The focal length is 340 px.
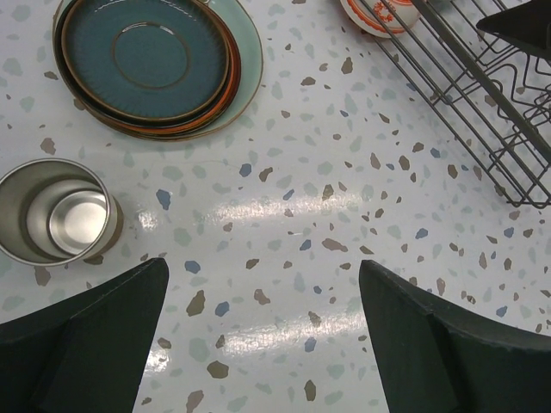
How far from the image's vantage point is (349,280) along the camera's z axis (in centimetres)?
37.1

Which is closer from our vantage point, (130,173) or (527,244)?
(130,173)

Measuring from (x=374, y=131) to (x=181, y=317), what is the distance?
30.3cm

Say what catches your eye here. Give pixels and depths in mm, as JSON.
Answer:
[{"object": "small cup", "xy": [60, 215], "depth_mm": 309}]

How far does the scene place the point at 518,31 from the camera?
13.97 inches

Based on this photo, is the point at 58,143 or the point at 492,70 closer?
the point at 58,143

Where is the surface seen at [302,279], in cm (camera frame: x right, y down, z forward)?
(2.3, 7.5, 35.8)

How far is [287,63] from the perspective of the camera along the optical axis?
1.284 ft

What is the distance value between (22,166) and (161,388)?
0.222m

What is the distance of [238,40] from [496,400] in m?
0.380

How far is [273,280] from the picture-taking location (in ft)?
1.148

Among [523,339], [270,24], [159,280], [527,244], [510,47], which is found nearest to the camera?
[523,339]

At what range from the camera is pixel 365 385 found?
358 millimetres

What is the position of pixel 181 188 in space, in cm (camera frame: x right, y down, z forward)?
(-10.1, -2.1, 34.0)

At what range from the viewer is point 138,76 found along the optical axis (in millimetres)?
301

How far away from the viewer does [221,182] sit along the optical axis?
35.1cm

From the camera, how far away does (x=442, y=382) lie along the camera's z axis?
7.3 cm

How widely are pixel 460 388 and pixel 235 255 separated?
29.0 cm
